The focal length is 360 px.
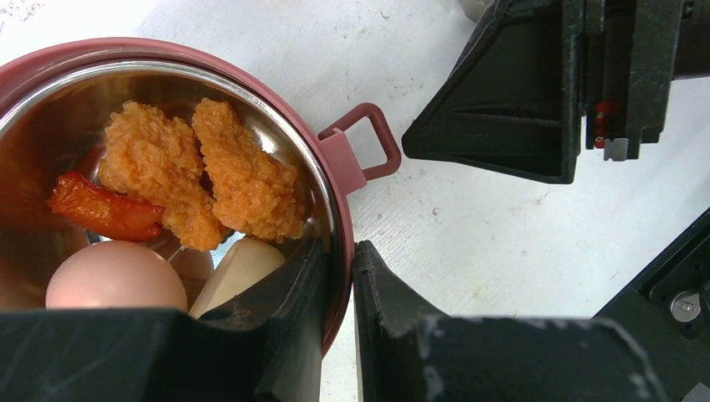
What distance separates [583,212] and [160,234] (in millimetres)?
322

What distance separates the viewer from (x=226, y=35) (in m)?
0.263

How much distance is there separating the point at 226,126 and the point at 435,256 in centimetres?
22.3

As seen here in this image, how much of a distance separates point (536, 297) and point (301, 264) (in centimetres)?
28.1

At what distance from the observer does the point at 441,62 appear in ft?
0.917

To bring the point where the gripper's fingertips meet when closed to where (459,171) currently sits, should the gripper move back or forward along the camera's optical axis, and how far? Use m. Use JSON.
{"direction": "forward", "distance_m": 0.145}

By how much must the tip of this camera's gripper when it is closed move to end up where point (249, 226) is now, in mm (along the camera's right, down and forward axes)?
(-33, -9, -16)

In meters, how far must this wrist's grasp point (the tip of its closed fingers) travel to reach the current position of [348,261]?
0.024

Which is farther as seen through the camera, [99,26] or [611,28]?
[99,26]

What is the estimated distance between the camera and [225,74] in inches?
4.58

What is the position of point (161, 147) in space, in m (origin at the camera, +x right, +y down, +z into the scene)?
(-0.068, -0.020, 0.128)

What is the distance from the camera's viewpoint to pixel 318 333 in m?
0.113

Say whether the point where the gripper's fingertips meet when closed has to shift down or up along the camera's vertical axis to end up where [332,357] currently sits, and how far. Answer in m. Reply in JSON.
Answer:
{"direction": "down", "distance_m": 0.113}

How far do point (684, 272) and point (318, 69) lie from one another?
0.363 m

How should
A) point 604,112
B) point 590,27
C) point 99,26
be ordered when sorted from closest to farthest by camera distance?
1. point 590,27
2. point 604,112
3. point 99,26

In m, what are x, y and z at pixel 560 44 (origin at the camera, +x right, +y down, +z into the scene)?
(0.072, -0.055, 0.124)

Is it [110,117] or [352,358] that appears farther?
[352,358]

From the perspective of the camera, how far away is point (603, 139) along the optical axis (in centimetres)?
13.4

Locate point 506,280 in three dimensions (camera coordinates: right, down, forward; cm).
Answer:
(13.3, 6.6, 31.3)

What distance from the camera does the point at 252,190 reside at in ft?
0.419

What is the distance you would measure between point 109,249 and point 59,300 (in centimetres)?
2.2

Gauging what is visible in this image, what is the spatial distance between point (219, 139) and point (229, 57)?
0.169 metres

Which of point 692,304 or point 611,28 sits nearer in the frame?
point 611,28

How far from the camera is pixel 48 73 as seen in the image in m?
0.115

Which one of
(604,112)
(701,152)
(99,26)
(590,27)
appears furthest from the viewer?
(701,152)

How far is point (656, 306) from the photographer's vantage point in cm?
32.5

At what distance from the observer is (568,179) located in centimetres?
13.6
